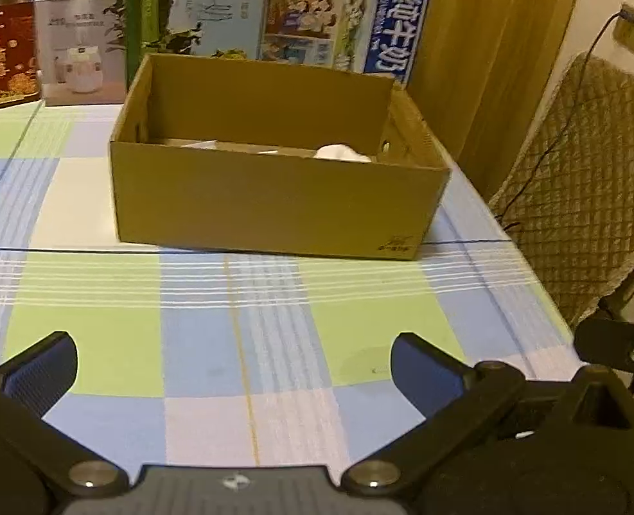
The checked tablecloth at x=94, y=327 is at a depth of 0.40 m.
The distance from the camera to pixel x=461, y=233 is 0.62 m.
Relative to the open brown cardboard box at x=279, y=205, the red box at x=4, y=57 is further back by 0.09 m.
